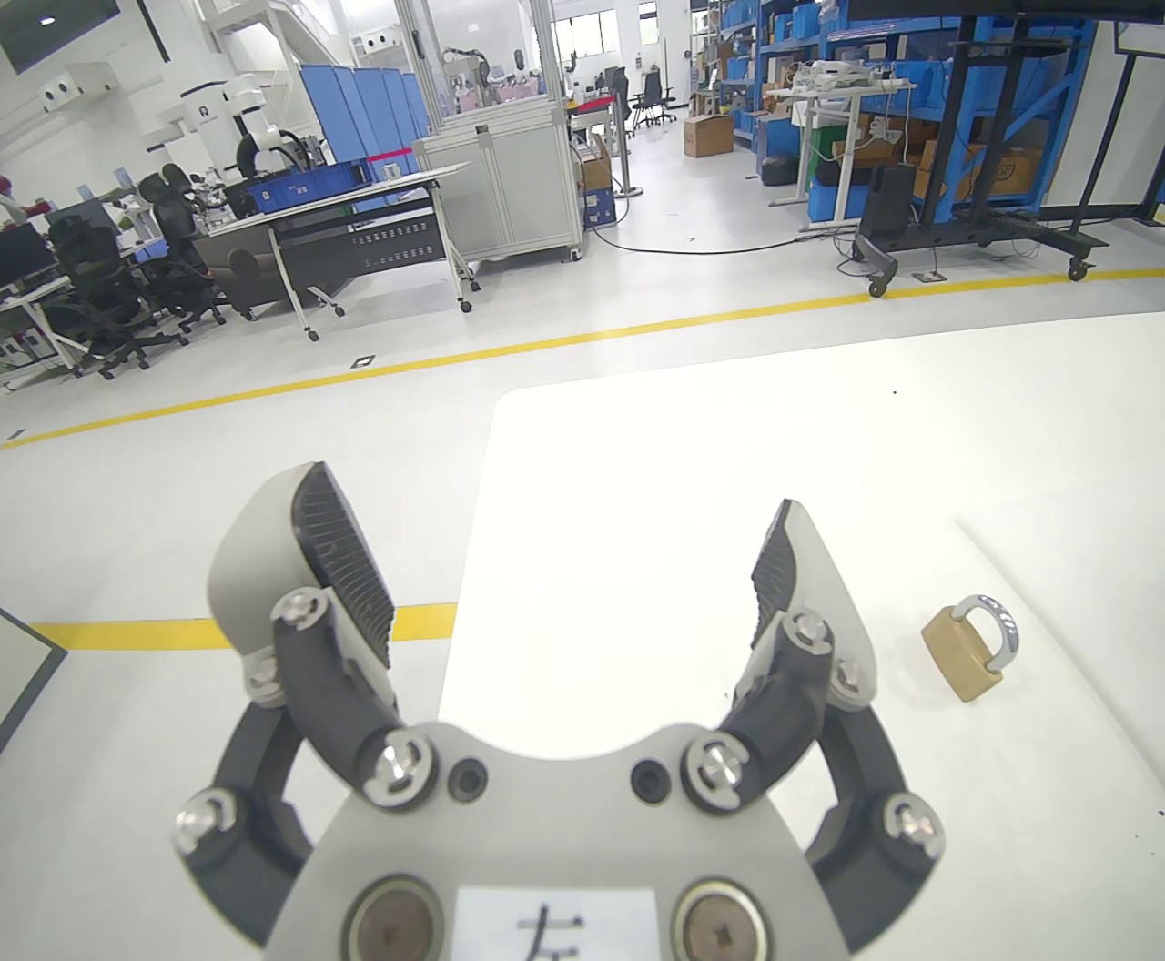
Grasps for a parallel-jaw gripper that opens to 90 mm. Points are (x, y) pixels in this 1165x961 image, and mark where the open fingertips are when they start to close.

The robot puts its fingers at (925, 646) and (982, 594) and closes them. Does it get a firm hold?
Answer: Yes

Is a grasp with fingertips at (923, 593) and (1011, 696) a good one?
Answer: Yes

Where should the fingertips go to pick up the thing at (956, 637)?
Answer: [[925, 585], [1024, 700]]

